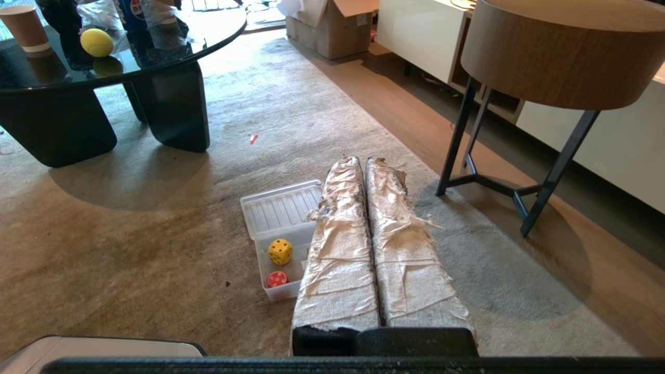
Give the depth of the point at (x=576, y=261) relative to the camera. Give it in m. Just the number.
0.941
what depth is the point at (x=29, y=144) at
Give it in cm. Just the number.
110.1
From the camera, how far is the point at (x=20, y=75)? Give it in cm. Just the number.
75.9
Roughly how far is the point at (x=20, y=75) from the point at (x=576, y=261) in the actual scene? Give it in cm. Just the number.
150.0
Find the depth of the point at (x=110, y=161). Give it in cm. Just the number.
123.1
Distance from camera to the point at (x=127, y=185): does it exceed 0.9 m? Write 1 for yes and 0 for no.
1
